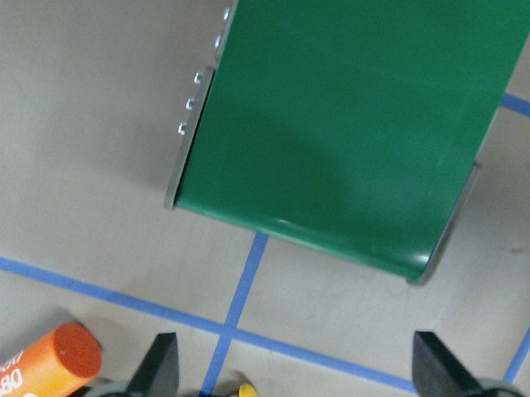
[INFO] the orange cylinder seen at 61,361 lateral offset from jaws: Left 0.152 m.
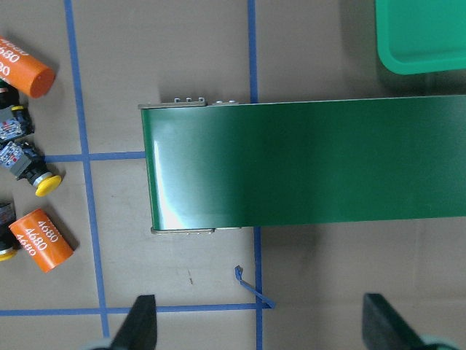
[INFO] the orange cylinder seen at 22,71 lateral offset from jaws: Left 0.275 m.
